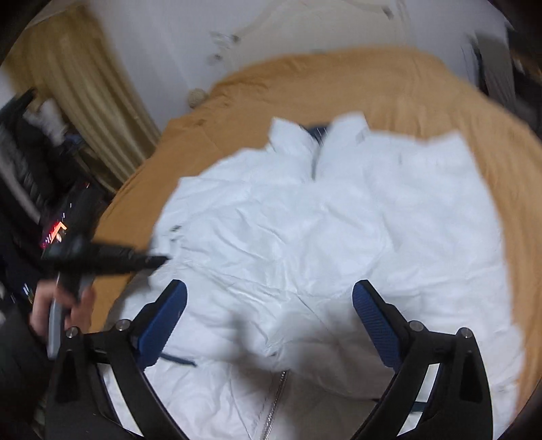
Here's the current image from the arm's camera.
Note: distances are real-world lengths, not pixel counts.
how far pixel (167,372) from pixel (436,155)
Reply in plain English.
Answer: Going straight from pixel (167,372) to pixel (436,155) covers 18.9 inches.
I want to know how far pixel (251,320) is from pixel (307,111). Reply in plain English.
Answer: The real-world distance between pixel (251,320) and pixel (307,111) is approximately 23.8 inches.
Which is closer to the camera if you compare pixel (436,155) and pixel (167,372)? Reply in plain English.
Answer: Out of pixel (436,155) and pixel (167,372), closest to the camera is pixel (167,372).
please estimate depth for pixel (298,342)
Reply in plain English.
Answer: Pixel (298,342) is at a depth of 6.9 inches.
